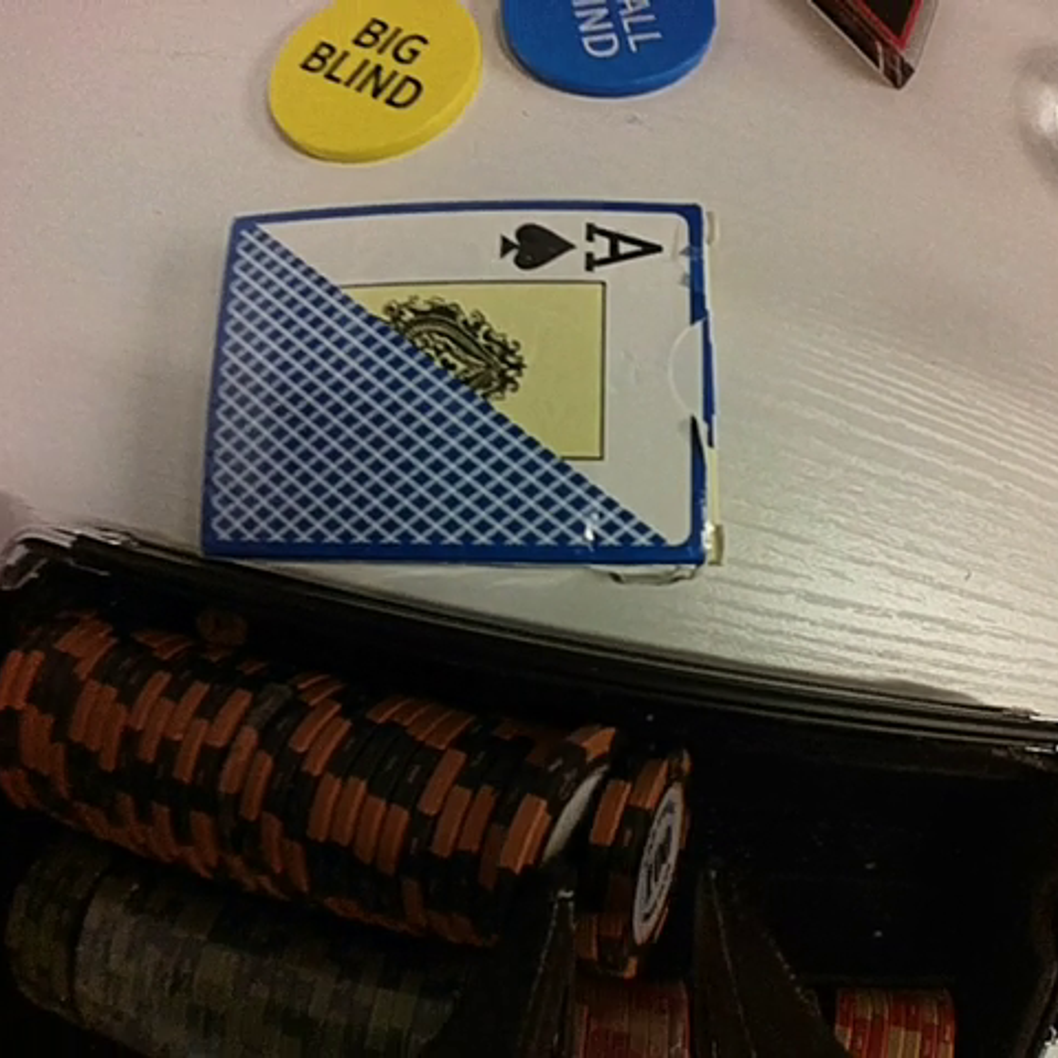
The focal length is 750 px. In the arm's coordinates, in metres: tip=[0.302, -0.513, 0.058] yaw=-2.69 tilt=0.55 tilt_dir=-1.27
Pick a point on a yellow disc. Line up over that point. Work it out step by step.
Yellow disc: at (378, 76)
Going straight down, the gripper lands at: (632, 891)
Error right in the image ≈ -0.055 m
Error up in the image ≈ 0.155 m
Image right, in the arm's axes = (cos(yaw), sin(yaw)) = (cos(-2.69), sin(-2.69)) = (-0.900, -0.436)
Image up, in the arm's axes = (-sin(yaw), cos(yaw)) = (0.436, -0.900)
Move = error right · image right + error up · image up = -0.055 · (-0.900, -0.436) + 0.155 · (0.436, -0.900) = (0.117, -0.116) m
Goal = tip + move = (0.302, -0.513) + (0.117, -0.116) = (0.419, -0.629) m
Length of the move = √(0.117² + (-0.116)²) = 0.165 m
Lined up already (within 0.02 m)? 0.165 ≥ 0.02, so no
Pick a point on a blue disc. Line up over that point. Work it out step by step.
Blue disc: at (611, 49)
Going straight down, the gripper lands at: (632, 891)
Error right in the image ≈ -0.003 m
Error up in the image ≈ 0.161 m
Image right, in the arm's axes = (cos(yaw), sin(yaw)) = (cos(-2.69), sin(-2.69)) = (-0.900, -0.436)
Image up, in the arm's axes = (-sin(yaw), cos(yaw)) = (0.436, -0.900)
Move = error right · image right + error up · image up = -0.003 · (-0.900, -0.436) + 0.161 · (0.436, -0.900) = (0.073, -0.144) m
Goal = tip + move = (0.302, -0.513) + (0.073, -0.144) = (0.375, -0.657) m
Length of the move = √(0.073² + (-0.144)²) = 0.161 m
Lined up already (within 0.02 m)? 0.161 ≥ 0.02, so no
